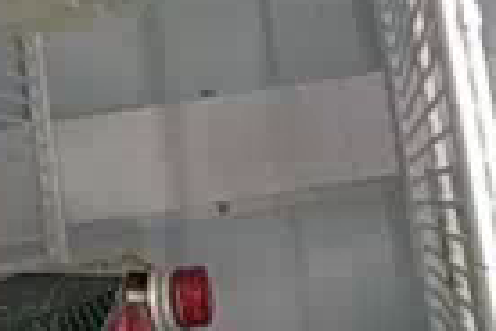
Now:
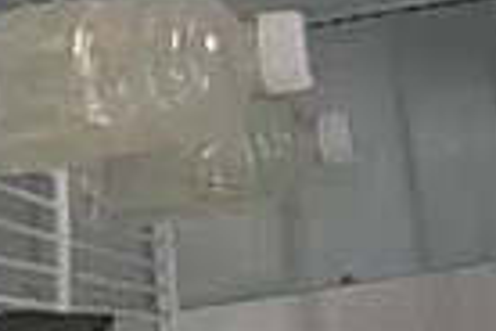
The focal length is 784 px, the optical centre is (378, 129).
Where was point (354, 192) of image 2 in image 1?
[211, 17]
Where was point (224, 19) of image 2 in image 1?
out of view
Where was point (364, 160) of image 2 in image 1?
out of view
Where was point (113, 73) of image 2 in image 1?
out of view
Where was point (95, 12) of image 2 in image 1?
out of view
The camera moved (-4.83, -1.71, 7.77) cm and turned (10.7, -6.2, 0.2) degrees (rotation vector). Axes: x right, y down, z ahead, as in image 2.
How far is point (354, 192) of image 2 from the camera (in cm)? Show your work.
In image 1: (211, 17)
Lens distortion: small
With the camera's turn undone = (211, 17) rotated by (-10.7, 6.2, -0.2) degrees = (299, 165)
Parallax in x = 299 - 354 = -55 px
Pixels from centre = 299 - 378 = -79 px
Depth = (focal length · move right - pixels from centre · move ahead) / parallax = (784 · (-4.83) - (-79) · 7.77) / (-55) = (-3786.72 - (-613.83)) / (-55) = -3172.89 / (-55) = 57.7 cm
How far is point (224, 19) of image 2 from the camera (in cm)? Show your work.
In image 1: out of view, so can't triangulate
Depth ≈ 28.8 cm
